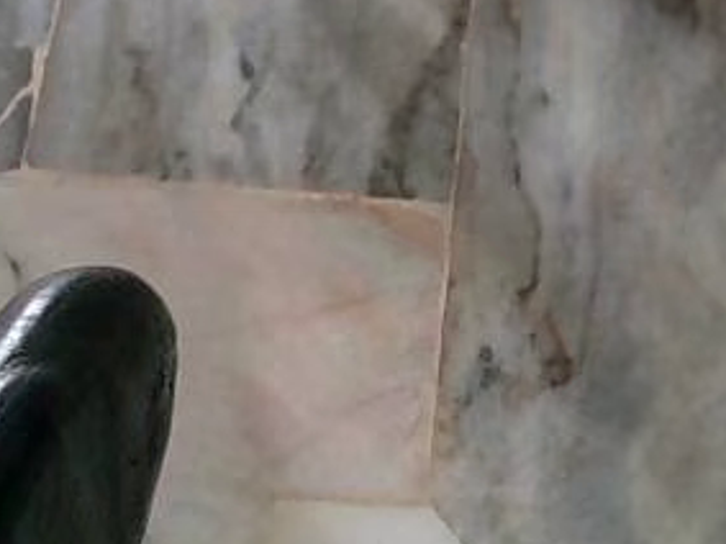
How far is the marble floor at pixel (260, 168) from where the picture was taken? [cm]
about 73.9 cm
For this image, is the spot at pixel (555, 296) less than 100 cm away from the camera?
yes
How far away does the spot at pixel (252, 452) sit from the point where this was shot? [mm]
about 691 mm
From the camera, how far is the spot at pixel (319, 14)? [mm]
about 765 mm
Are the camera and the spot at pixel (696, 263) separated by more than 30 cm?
yes
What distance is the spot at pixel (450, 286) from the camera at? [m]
about 0.704 m
